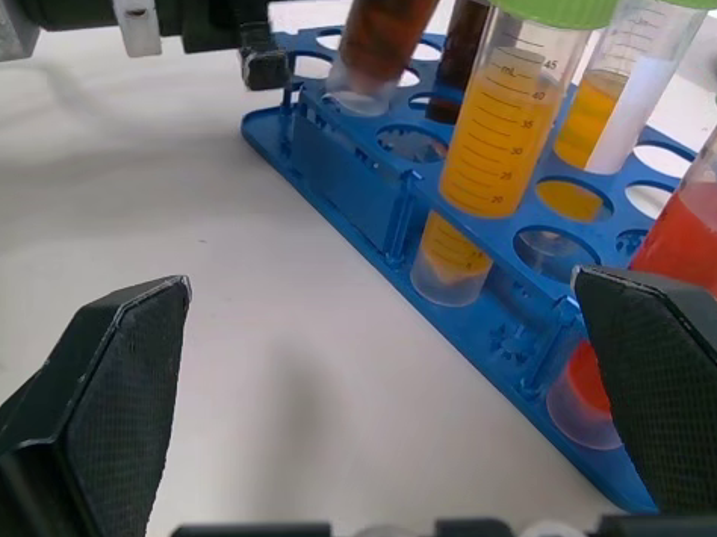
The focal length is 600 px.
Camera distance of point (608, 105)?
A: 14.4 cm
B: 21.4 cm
B: 21.4 cm
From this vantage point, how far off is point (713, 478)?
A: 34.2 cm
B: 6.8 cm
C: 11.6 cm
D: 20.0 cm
B: 6.8 cm
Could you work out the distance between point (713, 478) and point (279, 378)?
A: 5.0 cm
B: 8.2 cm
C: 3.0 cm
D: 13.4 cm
D: 13.4 cm
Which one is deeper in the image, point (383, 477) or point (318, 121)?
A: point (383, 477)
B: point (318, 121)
B: point (318, 121)
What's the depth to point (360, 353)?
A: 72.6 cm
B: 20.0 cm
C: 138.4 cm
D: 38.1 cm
B: 20.0 cm
